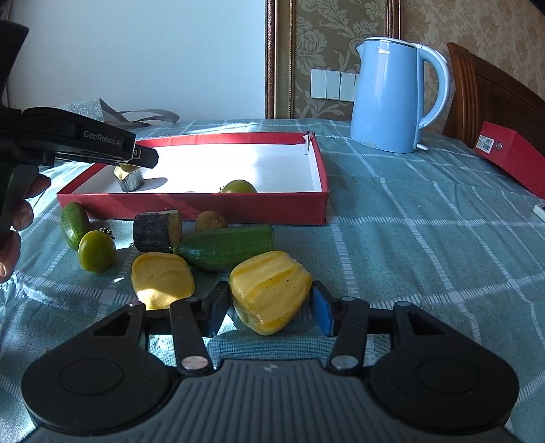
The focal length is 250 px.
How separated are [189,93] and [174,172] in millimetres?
528

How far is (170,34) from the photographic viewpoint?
1.958 feet

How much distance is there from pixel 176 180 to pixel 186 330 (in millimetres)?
276

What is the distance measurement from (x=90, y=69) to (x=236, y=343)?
1047 millimetres

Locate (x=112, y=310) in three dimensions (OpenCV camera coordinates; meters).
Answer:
(-0.112, 0.060, 0.150)

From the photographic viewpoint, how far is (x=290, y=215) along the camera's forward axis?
0.229 meters

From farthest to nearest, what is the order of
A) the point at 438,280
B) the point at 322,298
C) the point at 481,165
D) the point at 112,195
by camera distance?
1. the point at 481,165
2. the point at 112,195
3. the point at 438,280
4. the point at 322,298

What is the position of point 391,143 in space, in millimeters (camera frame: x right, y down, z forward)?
(240, -163, 444)

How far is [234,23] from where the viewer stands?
1.902ft

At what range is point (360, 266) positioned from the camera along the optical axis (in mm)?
192

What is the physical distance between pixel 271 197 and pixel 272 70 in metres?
0.584

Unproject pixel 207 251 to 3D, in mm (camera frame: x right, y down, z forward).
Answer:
(-43, 18, 173)

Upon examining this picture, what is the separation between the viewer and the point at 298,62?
623 mm

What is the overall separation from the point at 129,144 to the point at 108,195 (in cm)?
11.0

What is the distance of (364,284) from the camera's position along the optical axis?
0.581 ft

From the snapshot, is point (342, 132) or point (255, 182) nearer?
point (255, 182)

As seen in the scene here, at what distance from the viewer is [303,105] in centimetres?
69.7

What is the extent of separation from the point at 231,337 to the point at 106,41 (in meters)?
1.020

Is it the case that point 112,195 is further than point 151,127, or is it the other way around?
point 151,127

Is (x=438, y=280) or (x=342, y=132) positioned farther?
(x=342, y=132)

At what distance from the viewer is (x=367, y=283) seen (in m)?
0.179

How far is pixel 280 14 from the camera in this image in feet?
1.746

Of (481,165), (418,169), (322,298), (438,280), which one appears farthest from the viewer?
(481,165)
